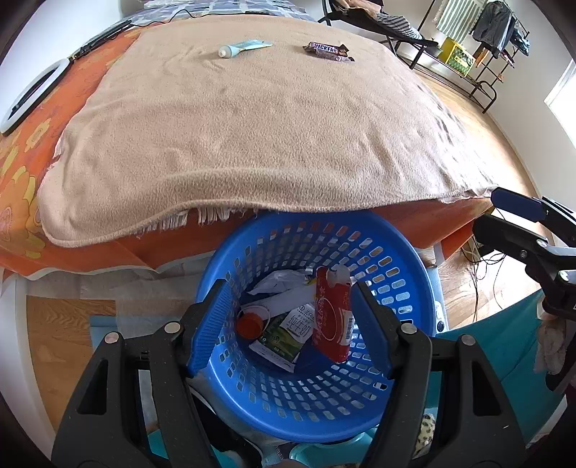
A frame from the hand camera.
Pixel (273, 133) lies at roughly 18.2 cm from the camera.
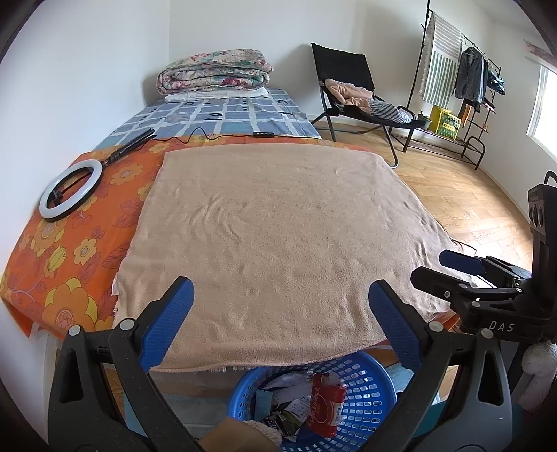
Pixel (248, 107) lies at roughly 100.1 cm from the camera.
